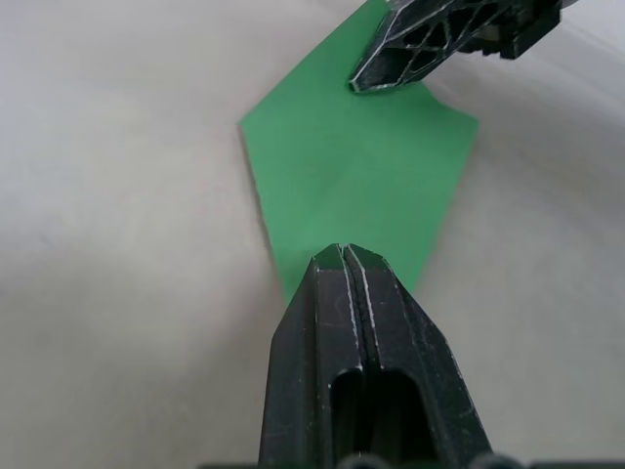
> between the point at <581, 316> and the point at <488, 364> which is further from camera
point at <581, 316>
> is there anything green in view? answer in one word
yes
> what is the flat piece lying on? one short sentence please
it's lying on a pale, whitish surface.
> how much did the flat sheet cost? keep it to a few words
can't tell from the photo
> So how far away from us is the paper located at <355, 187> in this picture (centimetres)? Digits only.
12
